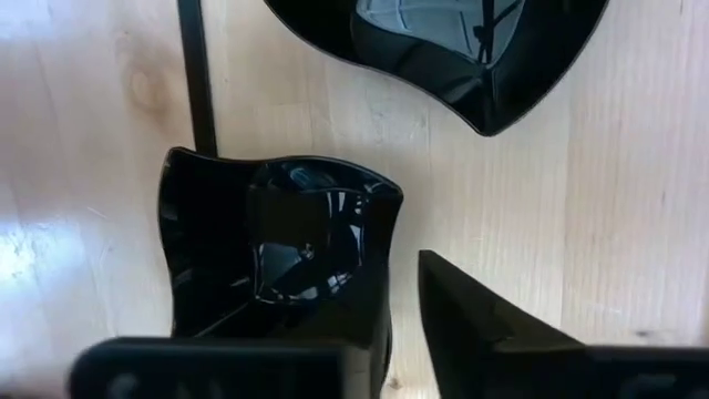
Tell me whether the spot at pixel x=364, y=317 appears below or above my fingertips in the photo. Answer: below
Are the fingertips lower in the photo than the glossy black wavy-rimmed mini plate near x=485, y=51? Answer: yes
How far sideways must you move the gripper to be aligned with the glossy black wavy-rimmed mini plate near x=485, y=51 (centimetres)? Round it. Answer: 3 to the right
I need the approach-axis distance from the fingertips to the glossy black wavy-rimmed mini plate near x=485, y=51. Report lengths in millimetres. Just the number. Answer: 14
